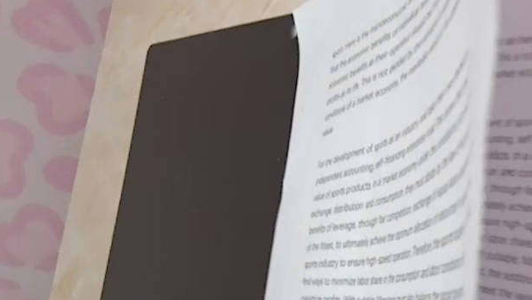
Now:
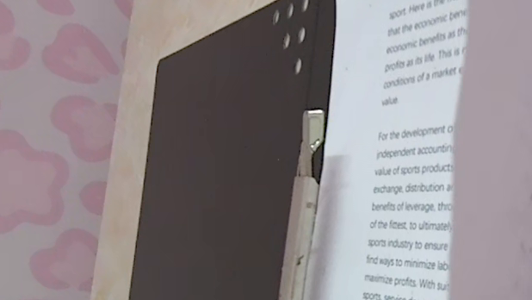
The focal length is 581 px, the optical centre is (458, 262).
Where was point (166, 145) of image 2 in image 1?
[156, 138]
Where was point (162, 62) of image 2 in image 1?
[154, 47]
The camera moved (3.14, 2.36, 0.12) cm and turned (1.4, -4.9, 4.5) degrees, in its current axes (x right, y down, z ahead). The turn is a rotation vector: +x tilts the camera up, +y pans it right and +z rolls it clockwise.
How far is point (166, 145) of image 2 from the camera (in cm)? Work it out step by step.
Match in image 1: (156, 138)
Lens distortion: small, but non-square pixels can throw off triangulation
Depth ≈ 41.4 cm
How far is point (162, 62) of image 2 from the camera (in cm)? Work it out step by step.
Match in image 1: (154, 47)
Lens distortion: small, but non-square pixels can throw off triangulation
Depth ≈ 44.3 cm
